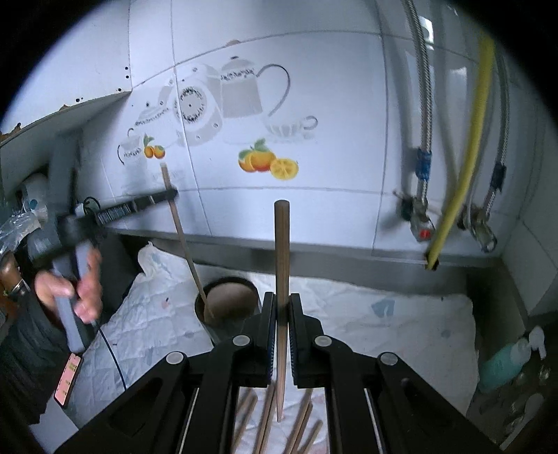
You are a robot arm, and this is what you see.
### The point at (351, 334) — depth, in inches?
It's roughly 13.6 inches from the lens.

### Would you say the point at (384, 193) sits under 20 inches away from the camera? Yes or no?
yes

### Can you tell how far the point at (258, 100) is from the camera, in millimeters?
Estimated at 266 millimeters.

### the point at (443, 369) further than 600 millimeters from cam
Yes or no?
no

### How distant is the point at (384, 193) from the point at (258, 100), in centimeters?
Estimated: 24.0 centimeters.

